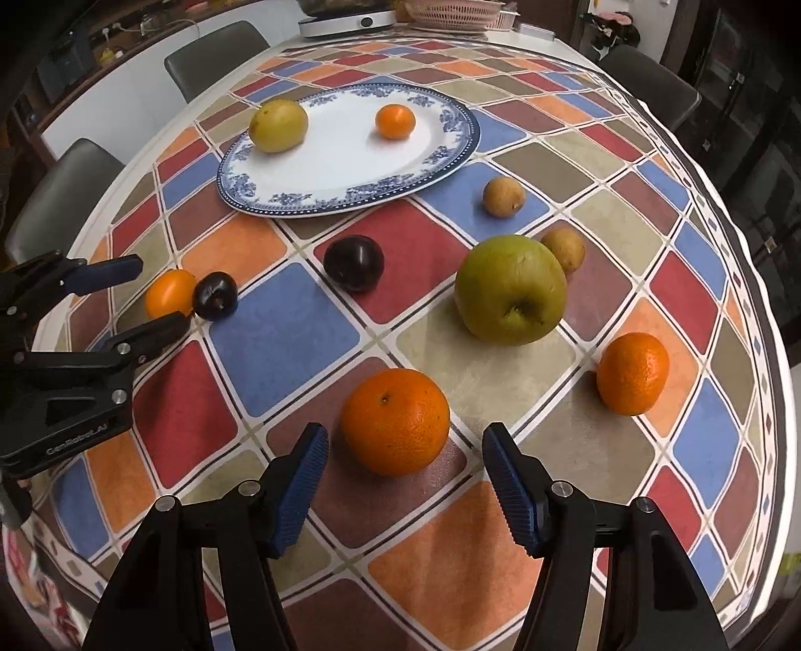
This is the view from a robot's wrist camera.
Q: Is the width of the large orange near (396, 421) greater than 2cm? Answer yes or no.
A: Yes
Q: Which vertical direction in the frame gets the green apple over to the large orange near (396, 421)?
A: Down
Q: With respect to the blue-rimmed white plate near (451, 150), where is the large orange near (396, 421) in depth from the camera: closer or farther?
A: Closer
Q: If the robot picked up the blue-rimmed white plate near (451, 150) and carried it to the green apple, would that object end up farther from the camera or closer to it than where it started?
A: Closer
